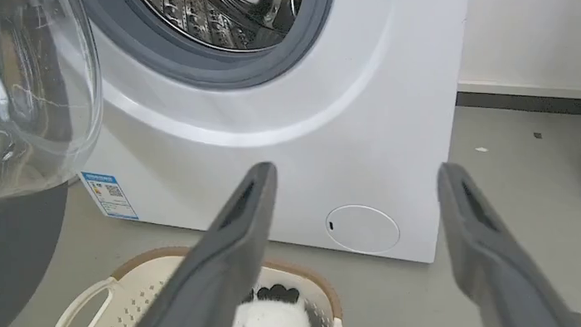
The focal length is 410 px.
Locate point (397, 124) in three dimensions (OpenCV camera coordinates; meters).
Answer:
(0.125, -0.047, 0.468)

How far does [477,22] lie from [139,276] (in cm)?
79.1

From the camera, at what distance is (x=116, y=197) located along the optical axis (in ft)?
2.498

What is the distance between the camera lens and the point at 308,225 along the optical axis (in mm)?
643

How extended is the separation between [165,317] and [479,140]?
0.916 metres

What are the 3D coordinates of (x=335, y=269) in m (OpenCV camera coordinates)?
(0.074, 0.174, 0.674)

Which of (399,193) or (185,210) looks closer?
(399,193)

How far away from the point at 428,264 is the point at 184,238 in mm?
435

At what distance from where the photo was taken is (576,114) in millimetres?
882

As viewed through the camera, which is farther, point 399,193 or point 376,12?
point 399,193

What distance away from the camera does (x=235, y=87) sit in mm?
535

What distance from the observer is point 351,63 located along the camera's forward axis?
0.456m

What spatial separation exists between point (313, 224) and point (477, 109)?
0.575 metres

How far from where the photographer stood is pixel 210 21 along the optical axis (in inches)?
31.90

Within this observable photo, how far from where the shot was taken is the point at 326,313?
1.596 feet

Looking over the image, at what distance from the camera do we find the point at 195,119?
590 mm

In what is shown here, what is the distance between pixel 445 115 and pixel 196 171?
376 mm

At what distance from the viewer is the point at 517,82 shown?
87.9cm

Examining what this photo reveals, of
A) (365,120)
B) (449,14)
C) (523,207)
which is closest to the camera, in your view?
(449,14)

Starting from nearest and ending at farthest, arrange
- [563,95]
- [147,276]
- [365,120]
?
[365,120], [147,276], [563,95]

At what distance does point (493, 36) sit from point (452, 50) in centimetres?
55.1

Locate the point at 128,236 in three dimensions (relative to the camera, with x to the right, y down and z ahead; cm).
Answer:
(-29.9, 13.4, 81.2)

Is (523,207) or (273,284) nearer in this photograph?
(273,284)
